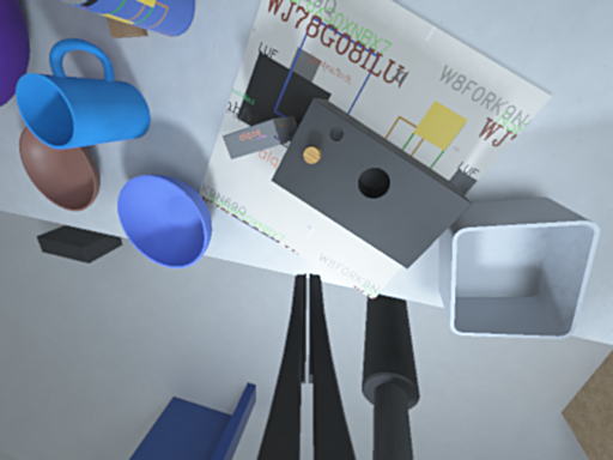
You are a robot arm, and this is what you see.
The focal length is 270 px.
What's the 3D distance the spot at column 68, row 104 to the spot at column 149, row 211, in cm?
16.6 cm
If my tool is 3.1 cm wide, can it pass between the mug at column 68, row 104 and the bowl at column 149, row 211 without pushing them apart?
yes
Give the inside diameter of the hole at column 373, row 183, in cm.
3.0 cm
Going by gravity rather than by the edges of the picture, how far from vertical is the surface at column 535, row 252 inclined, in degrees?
90°
